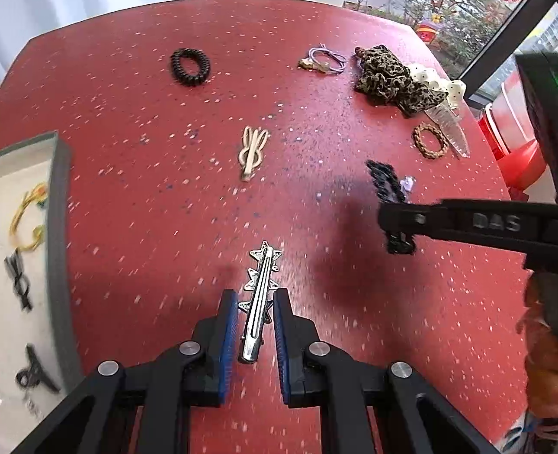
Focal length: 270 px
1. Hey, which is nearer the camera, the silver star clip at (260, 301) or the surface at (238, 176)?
the silver star clip at (260, 301)
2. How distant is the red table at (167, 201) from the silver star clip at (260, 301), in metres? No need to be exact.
about 0.12 meters
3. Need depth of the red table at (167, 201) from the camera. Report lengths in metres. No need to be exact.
about 0.19 meters
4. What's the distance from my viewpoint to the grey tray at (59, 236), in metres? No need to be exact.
about 0.15 meters
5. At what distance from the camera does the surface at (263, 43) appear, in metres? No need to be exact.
about 0.28 meters
